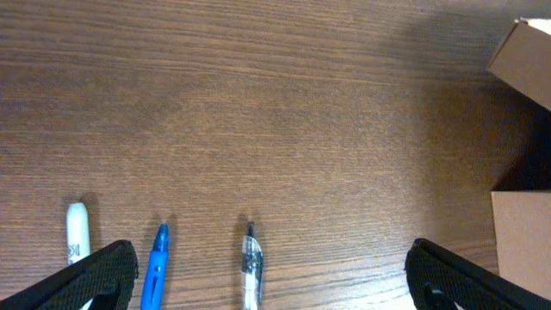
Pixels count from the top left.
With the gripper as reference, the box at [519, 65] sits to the right.
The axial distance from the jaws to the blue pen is 4.8 cm.
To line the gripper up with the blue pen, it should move 7.5 cm to the left and 7.4 cm down.
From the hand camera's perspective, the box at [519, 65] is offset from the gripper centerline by 4.2 cm up.
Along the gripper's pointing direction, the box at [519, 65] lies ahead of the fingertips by 14.6 cm.
